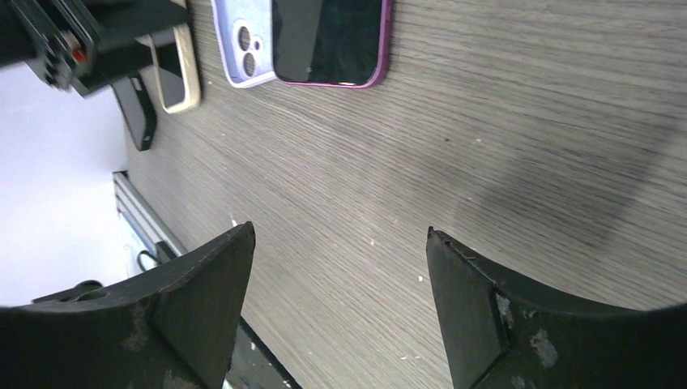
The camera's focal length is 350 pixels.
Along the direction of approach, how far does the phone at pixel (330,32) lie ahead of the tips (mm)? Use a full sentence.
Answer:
Along where the gripper points, the separation between its tips and the phone at pixel (330,32) is 93 mm.
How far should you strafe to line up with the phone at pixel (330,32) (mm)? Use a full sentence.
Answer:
With respect to the gripper tips, the lateral displacement of the phone at pixel (330,32) is 5 mm to the left.
